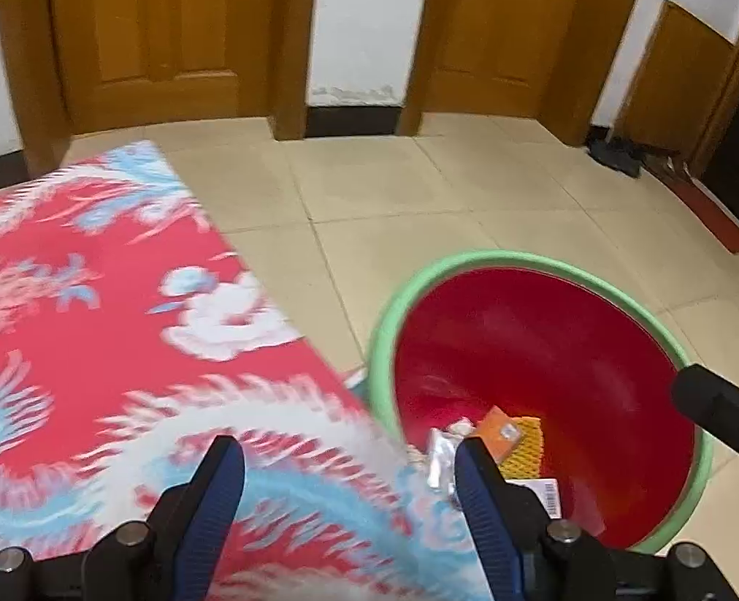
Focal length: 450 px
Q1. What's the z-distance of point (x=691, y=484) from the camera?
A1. ~21 cm

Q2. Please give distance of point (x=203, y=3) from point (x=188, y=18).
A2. ~7 cm

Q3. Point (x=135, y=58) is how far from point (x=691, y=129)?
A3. ~273 cm

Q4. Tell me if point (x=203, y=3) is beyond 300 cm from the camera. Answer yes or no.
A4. No

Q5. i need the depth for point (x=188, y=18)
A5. ~123 cm

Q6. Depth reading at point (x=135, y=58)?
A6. ~127 cm

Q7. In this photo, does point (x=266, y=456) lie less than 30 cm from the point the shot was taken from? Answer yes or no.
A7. Yes

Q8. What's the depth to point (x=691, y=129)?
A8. ~195 cm

